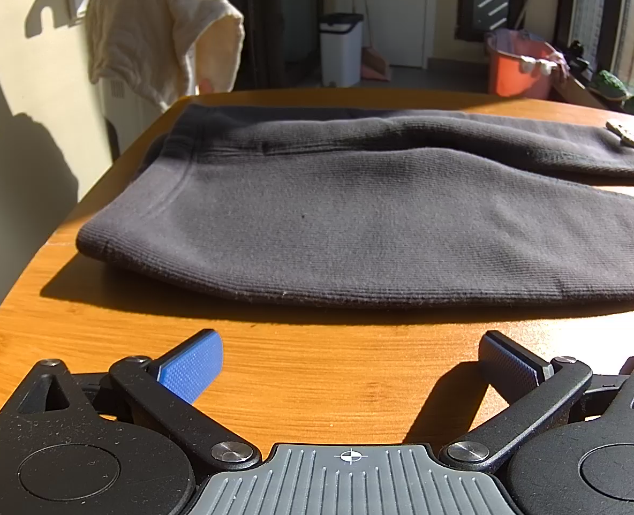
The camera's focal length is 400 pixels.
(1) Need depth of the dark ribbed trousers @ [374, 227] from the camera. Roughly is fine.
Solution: around 21 centimetres
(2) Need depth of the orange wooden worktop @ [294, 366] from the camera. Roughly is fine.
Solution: around 15 centimetres
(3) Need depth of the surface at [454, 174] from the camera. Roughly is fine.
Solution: around 23 centimetres
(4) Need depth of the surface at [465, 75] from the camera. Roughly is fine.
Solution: around 213 centimetres
